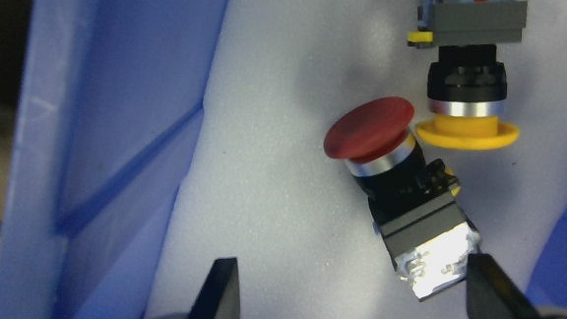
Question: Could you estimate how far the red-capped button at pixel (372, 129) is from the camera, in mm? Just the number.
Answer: 173

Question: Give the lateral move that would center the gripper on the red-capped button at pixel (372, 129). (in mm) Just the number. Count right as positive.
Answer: 9

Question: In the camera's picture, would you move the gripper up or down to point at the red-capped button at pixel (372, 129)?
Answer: up

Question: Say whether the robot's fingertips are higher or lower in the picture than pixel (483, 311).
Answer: higher

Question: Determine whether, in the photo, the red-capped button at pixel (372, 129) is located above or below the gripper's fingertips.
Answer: above

